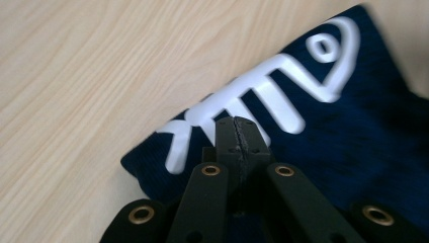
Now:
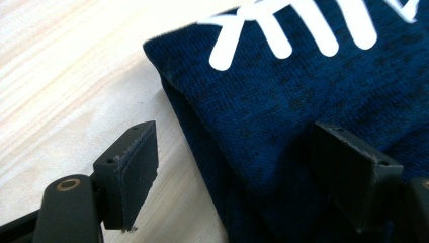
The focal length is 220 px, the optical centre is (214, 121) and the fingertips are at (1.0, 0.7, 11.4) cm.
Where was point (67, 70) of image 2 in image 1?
[63, 179]
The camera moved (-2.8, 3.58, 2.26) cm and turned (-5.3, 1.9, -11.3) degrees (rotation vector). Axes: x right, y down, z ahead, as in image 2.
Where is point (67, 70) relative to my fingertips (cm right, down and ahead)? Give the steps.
Same point in image 1: (63, 179)
Lens distortion: small
With the camera's turn undone = (63, 179) rotated by (5.3, -1.9, 11.3) degrees = (48, 127)
Shift in y = 127 - 70 = 57 px
Pixels from centre = 127 - 121 = 6 px
Depth = (focal length * move down - pixels from centre * move ahead) / shift = (220 * 3.58 - 6 * 2.26) / 57 = (787.6 - 13.56) / 57 = 774.04 / 57 = 13.6 cm
Right of the camera = (x - centre x) * depth / focal length = (67 - 214) * 13.6 / 220 = -9.1 cm
Down from the camera = (y - centre y) * depth / focal length = (70 - 121) * 13.6 / 220 = -3.2 cm
From the fingertips = (right, down, depth) - fingertips = (-9.1, -3.2, 13.6) - (1.0, 0.7, 11.4) = (-10.1, -3.9, 2.2) cm
Between the fingers? no
